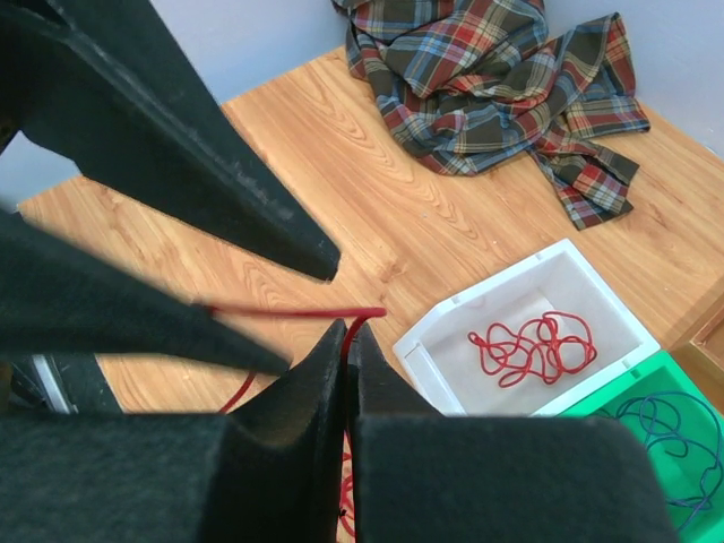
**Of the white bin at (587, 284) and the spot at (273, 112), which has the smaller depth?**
white bin at (587, 284)

